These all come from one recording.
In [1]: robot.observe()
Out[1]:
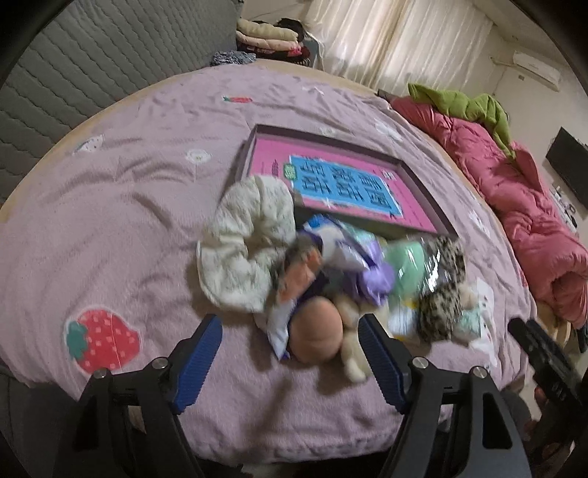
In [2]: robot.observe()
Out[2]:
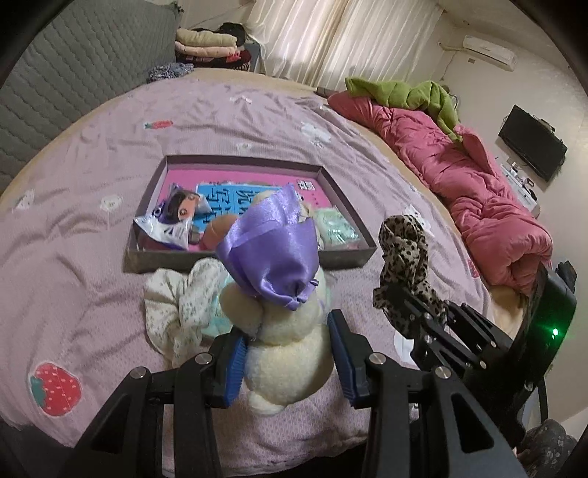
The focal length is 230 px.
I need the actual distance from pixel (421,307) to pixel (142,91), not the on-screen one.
99.8 centimeters

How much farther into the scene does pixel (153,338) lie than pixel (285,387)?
7.6 centimeters

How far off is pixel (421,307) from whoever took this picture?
15.9 centimeters

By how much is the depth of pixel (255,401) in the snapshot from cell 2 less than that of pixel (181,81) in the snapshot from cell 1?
40.6 centimeters

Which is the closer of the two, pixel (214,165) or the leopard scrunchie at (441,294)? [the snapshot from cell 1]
the leopard scrunchie at (441,294)

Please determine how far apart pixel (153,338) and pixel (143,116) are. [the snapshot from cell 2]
59.3 centimeters

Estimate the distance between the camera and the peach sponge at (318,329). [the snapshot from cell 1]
14.1 centimeters

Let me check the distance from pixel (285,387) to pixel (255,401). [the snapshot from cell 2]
1.6 centimeters

